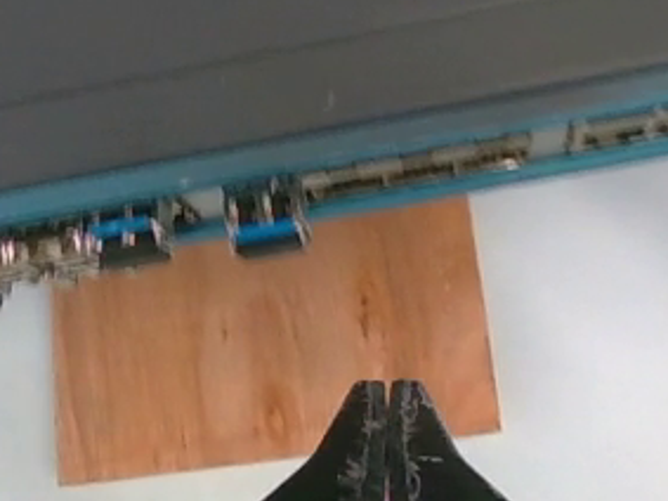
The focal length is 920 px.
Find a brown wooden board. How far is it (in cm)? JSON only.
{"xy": [208, 360], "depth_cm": 46.4}
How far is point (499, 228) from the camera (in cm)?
47.4
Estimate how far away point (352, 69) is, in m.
0.159
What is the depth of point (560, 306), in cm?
46.4
